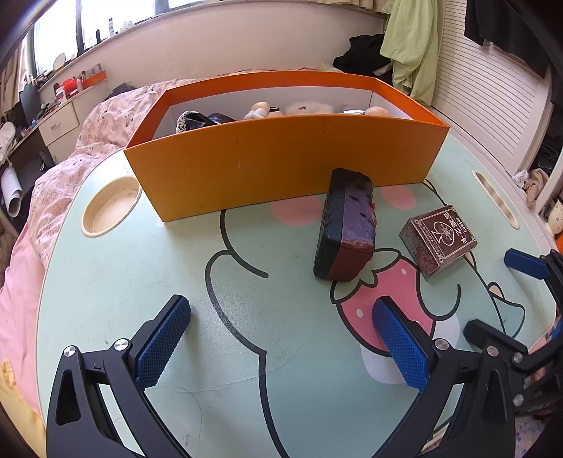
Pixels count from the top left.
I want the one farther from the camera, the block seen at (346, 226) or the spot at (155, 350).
The block seen at (346, 226) is deeper.
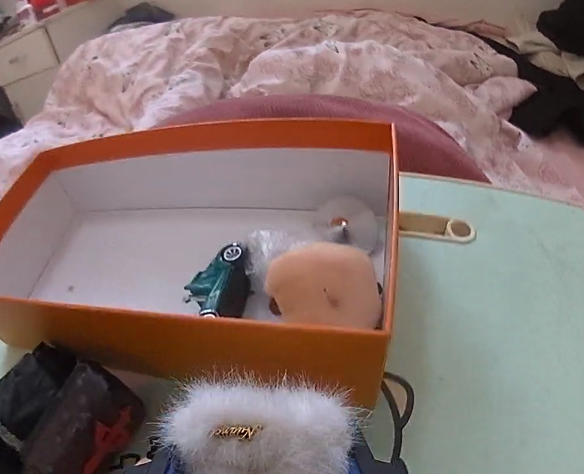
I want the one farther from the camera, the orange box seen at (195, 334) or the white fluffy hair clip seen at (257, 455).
The orange box is deeper.
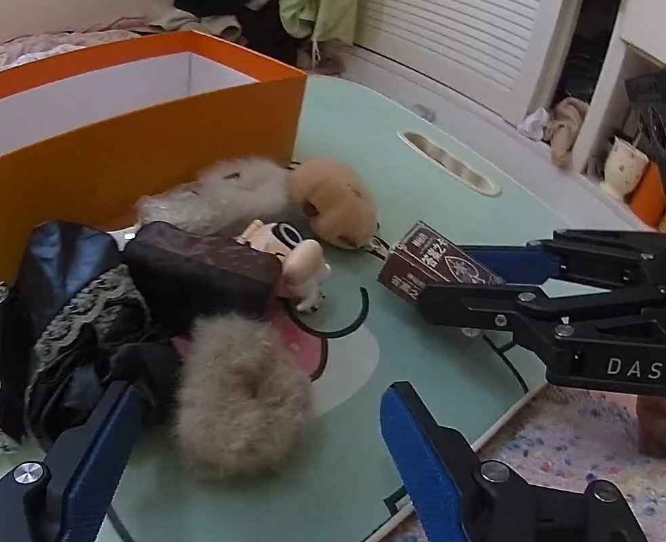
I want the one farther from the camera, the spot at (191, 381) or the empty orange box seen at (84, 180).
The empty orange box seen at (84, 180) is deeper.
